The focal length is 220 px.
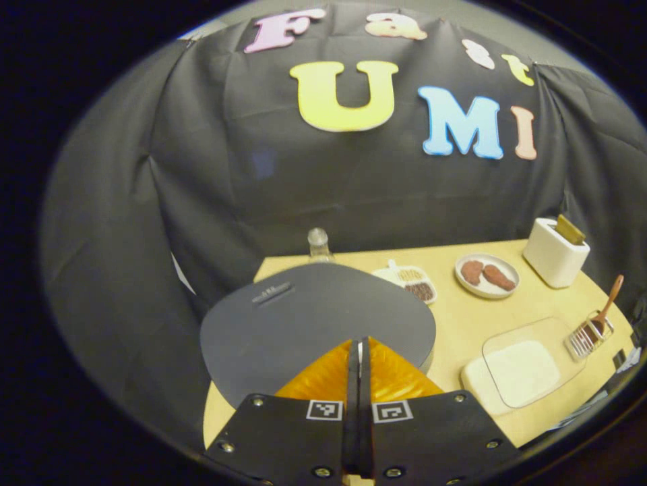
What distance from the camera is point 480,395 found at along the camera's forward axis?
20.0 cm

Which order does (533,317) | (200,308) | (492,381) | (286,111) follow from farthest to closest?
(200,308) > (286,111) > (533,317) > (492,381)

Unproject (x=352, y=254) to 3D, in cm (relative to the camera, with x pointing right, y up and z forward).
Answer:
(10.9, -4.7, 79.5)

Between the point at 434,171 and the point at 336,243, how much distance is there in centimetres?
45.7

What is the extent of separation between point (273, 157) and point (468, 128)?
687 millimetres

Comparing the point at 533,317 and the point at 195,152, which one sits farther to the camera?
the point at 195,152

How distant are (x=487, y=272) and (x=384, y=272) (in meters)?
0.342

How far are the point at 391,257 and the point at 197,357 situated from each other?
93.1 centimetres

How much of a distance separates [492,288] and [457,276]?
0.122 m

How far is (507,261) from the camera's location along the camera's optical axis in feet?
1.900

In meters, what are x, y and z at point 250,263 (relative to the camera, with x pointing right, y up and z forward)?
(-0.297, -0.090, 0.830)

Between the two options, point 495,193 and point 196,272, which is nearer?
point 495,193

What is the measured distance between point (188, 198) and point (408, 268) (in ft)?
2.712

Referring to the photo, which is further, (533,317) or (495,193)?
(495,193)

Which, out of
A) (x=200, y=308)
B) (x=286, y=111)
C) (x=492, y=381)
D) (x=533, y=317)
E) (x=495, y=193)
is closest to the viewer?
(x=492, y=381)

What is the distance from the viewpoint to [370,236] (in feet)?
2.521

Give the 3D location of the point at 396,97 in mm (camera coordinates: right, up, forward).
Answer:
(206, 539, 517)

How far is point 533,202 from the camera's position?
62.7 centimetres

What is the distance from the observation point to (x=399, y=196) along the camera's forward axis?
68.7 cm

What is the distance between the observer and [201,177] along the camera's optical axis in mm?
641

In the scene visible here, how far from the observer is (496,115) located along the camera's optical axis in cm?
47.6

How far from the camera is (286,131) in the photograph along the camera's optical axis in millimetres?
589

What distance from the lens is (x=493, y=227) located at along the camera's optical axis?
0.722 metres
